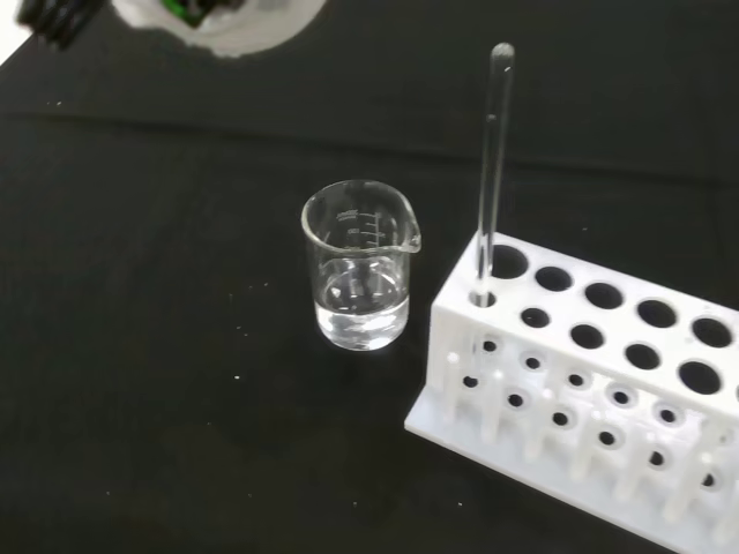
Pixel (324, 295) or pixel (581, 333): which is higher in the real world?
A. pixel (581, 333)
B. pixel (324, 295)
A
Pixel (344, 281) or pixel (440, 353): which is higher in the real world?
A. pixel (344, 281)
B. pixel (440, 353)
A
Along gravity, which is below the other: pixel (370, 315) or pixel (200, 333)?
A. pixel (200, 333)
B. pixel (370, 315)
A
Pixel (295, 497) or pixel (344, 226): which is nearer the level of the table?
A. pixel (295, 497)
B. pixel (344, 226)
A
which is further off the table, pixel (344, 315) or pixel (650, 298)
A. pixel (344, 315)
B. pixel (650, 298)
B
